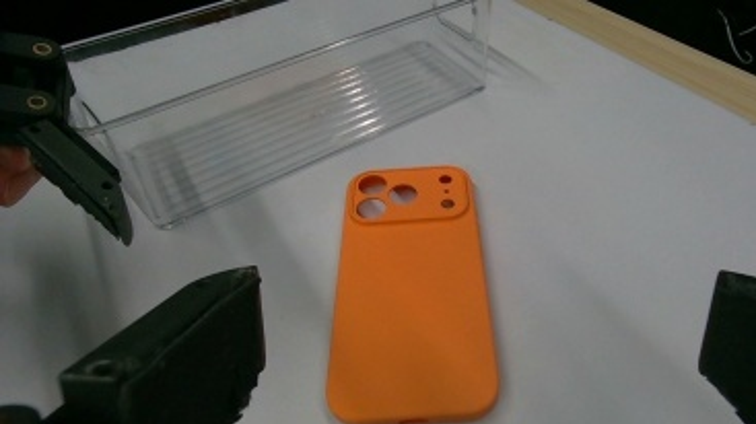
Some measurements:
Give me the width of the orange phone case at pixel <413, 361>, please.
[1] 5 cm
[2] 2 cm
[3] 7 cm
[4] 3 cm

3

What's the depth of the orange phone case at pixel <413, 361> in this frame?
[1] 20 cm
[2] 83 cm
[3] 170 cm
[4] 41 cm

1

